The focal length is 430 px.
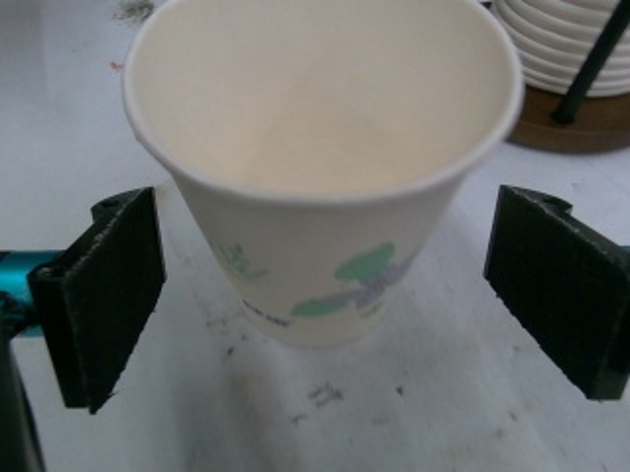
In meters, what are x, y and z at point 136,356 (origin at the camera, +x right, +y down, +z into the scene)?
(-0.053, 0.036, 0.125)

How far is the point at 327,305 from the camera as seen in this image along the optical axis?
0.094 meters

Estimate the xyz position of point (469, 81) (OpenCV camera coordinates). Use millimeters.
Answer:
(32, -32, 90)

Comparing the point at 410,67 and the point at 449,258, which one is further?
the point at 449,258

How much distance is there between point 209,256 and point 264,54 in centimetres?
7.1

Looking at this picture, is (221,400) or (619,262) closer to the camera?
(619,262)

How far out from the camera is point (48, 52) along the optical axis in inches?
8.58

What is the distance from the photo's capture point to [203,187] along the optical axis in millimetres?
62

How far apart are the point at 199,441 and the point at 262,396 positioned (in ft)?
0.066

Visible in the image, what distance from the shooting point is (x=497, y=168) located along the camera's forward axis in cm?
17.2

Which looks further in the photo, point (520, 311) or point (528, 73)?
point (528, 73)

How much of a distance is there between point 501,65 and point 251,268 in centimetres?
6.1

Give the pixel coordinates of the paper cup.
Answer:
(315, 168)

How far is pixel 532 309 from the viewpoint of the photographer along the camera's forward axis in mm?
94

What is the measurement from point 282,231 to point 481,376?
0.088m

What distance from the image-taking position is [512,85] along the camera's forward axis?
0.078 m

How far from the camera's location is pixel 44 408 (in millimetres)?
116

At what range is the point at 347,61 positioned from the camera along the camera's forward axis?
10.8 cm
